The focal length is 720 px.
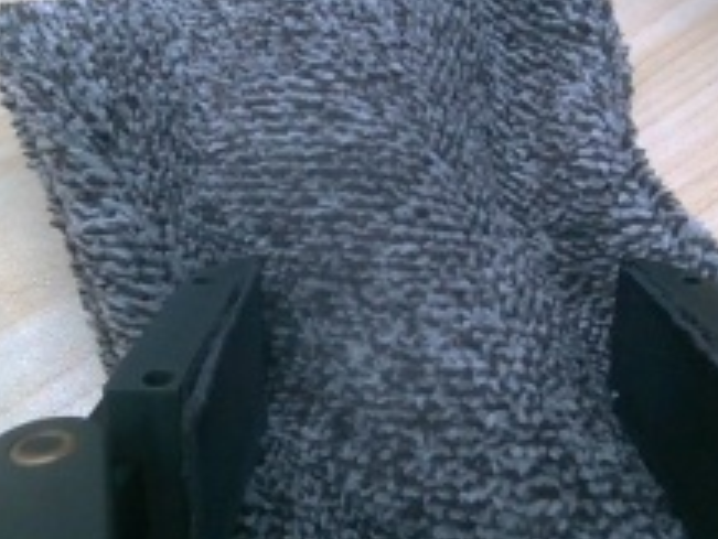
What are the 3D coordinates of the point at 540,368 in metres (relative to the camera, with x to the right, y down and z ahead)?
(0.023, 0.013, 0.092)

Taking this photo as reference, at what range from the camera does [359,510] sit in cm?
8.6

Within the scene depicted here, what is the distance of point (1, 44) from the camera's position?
10.4 cm

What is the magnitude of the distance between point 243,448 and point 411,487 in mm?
20

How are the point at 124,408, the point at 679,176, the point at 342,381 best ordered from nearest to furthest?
1. the point at 124,408
2. the point at 342,381
3. the point at 679,176

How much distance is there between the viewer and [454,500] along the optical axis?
0.084 meters

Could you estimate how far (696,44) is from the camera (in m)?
0.157

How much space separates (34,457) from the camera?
65 millimetres

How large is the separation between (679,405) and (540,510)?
2.0 cm

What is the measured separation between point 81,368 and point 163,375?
0.164 ft

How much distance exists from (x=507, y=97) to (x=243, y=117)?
0.136 feet

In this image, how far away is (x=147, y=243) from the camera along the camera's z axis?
10.1cm

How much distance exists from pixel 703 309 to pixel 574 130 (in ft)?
0.124

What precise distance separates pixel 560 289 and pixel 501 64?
0.038m

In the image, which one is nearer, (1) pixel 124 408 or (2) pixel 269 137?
(1) pixel 124 408

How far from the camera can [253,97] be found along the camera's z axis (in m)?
0.106

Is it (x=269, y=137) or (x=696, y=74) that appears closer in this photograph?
(x=269, y=137)

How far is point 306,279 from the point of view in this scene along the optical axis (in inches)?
3.87

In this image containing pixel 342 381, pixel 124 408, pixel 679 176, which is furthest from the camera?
pixel 679 176

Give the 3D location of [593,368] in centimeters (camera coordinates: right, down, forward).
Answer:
(3.2, 1.3, 9.6)

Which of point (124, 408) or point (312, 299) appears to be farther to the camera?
point (312, 299)

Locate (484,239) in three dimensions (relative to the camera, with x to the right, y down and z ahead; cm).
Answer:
(1.7, -0.4, 9.9)

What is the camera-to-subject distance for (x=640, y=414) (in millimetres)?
88
